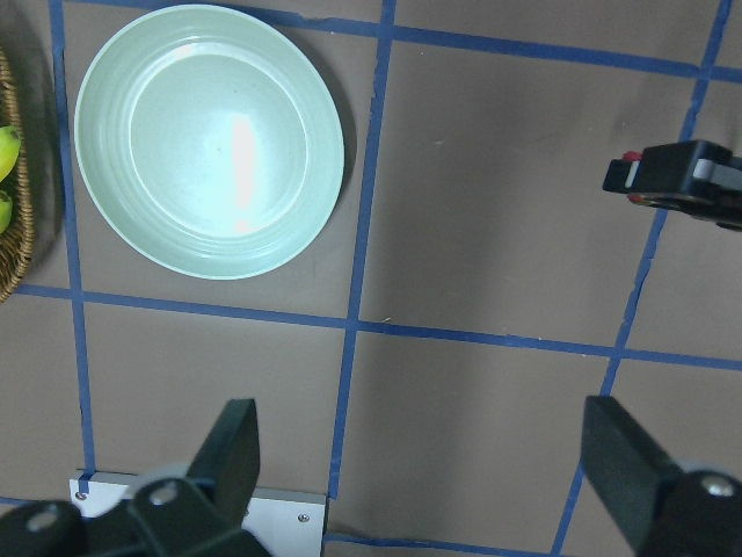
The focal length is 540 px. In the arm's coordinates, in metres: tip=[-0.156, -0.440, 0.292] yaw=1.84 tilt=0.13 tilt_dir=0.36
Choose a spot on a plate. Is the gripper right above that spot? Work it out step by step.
Plate: at (210, 136)
Where the gripper would land: (397, 203)
Offset right in the image ≈ -0.141 m
Offset up in the image ≈ 0.056 m
Image right, in the arm's axes = (cos(yaw), sin(yaw)) = (cos(1.84), sin(1.84)) = (-0.266, 0.964)
Image up, in the arm's axes = (-sin(yaw), cos(yaw)) = (-0.964, -0.266)
Move = offset right · image right + offset up · image up = -0.141 · (-0.266, 0.964) + 0.056 · (-0.964, -0.266) = (-0.016, -0.151) m
Target = tip + move = (-0.156, -0.440) + (-0.016, -0.151) = (-0.172, -0.591) m
Distance to move = √((-0.016)² + (-0.151)²) = 0.152 m
Lined up (within 0.02 m)? 0.152 ≥ 0.02, so no
